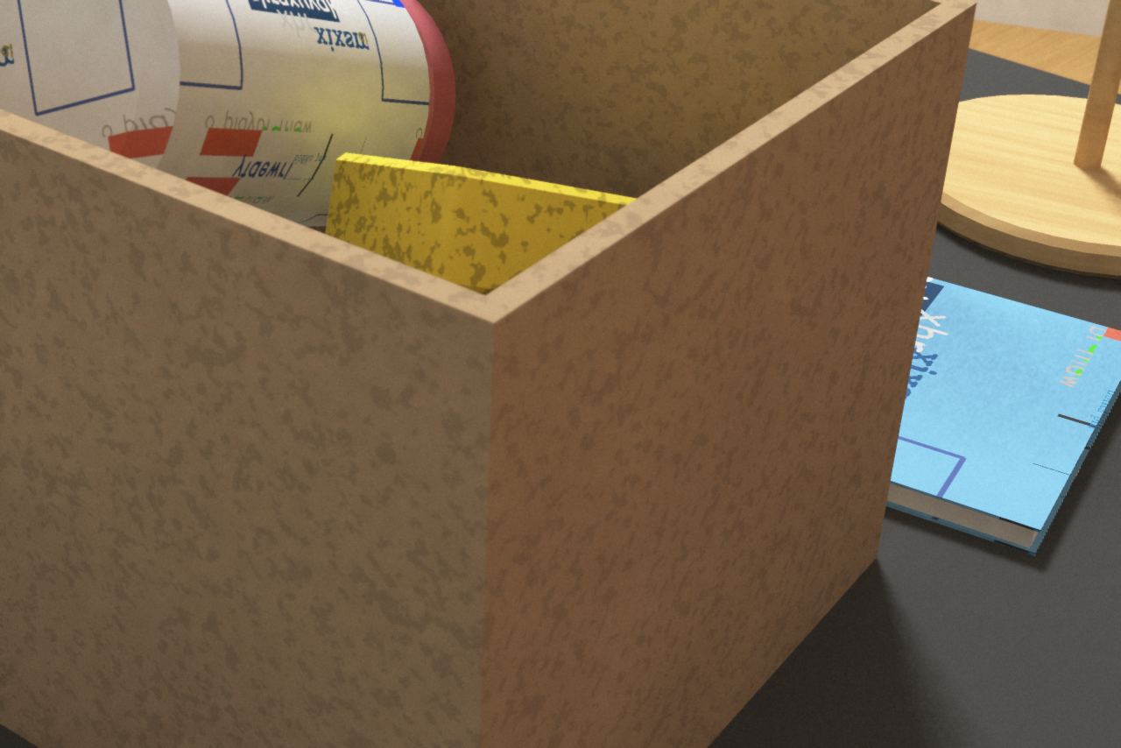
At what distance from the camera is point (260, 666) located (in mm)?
366

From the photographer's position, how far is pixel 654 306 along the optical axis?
1.101 feet

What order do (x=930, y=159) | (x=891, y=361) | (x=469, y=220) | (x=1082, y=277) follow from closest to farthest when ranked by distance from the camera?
(x=469, y=220), (x=930, y=159), (x=891, y=361), (x=1082, y=277)

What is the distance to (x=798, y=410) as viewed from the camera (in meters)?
0.421

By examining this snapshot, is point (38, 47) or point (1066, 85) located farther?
point (1066, 85)

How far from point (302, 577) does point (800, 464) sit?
14.3 cm

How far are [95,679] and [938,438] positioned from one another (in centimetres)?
27.7

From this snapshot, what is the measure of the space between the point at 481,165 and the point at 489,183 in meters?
0.144

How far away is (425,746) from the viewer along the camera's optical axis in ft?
1.134

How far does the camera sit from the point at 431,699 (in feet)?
1.109

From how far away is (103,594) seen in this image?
1.278 feet

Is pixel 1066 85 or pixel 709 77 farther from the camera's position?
pixel 1066 85

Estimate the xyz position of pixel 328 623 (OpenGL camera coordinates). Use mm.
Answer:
(-45, -49, -347)

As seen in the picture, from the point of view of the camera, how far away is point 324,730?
363 mm

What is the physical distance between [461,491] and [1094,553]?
0.283 m

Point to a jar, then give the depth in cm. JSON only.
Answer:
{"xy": [235, 88], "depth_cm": 40.4}

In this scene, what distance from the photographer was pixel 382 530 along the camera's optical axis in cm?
32.5

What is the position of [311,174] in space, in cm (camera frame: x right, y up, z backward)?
(-6.3, 5.0, -44.4)
